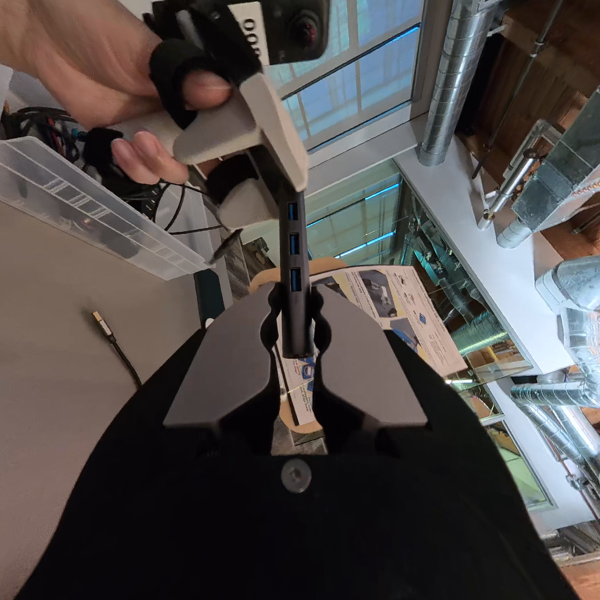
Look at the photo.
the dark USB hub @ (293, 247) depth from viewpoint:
5.0 in.
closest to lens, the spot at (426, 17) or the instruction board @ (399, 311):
The instruction board @ (399, 311).
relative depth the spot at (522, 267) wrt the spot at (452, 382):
-83.3 in.
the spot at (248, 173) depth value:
7.2 in.
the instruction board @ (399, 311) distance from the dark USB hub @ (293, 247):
19.9 in.
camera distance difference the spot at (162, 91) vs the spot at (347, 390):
2.2 in.
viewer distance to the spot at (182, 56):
4.8 in.
